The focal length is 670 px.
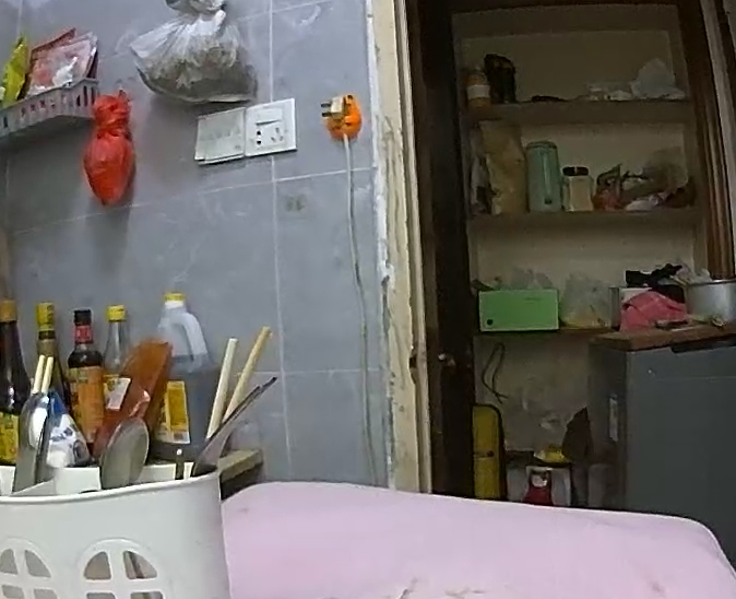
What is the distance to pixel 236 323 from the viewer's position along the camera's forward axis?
1046 millimetres

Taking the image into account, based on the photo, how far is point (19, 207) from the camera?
3.860 ft

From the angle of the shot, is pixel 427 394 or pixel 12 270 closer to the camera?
pixel 427 394

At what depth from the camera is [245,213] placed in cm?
104.7

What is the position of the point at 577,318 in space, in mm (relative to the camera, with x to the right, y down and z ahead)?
(676, 49, 2113)

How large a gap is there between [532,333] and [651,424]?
3.036 ft

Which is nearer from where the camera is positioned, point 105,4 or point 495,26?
point 105,4

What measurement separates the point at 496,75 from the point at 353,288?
150.8cm

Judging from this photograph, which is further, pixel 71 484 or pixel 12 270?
pixel 12 270

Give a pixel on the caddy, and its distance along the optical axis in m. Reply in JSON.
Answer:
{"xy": [90, 568], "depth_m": 0.270}

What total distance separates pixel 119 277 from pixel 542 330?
1350 millimetres

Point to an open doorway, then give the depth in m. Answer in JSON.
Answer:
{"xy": [614, 241], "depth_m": 2.161}

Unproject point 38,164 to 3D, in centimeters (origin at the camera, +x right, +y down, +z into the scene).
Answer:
(-62.4, -28.1, 116.7)

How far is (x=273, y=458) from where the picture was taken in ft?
3.364

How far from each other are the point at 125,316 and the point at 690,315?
1.247m

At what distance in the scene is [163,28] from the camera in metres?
1.005

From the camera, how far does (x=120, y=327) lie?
1.084 m

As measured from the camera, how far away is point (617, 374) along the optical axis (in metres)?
1.316

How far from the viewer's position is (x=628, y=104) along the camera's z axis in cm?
207.3
